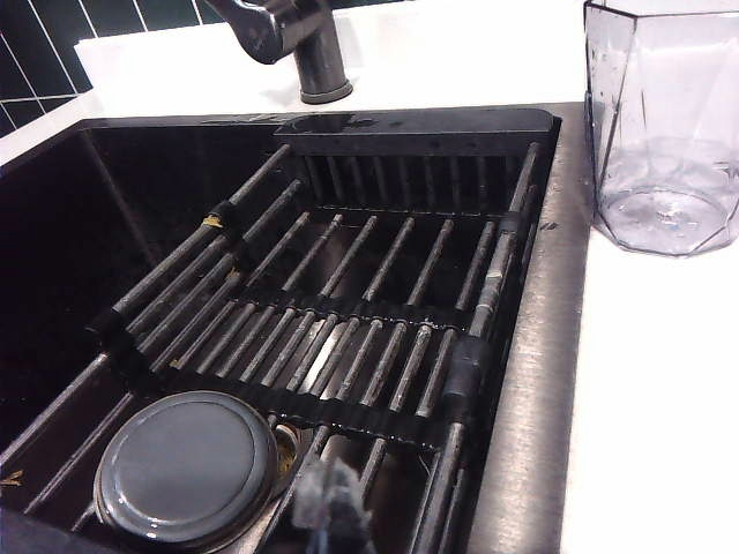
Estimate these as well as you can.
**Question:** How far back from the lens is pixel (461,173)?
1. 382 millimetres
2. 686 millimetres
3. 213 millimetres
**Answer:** 1. 382 millimetres

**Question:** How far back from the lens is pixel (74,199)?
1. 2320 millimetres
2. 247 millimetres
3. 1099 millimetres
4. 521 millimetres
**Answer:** 4. 521 millimetres

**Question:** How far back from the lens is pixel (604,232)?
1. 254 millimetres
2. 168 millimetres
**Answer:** 1. 254 millimetres

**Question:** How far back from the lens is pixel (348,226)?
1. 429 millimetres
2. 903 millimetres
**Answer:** 1. 429 millimetres

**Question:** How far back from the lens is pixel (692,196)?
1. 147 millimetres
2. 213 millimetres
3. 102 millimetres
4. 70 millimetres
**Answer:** 2. 213 millimetres

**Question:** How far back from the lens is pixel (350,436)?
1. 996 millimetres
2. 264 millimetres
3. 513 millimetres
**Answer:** 2. 264 millimetres

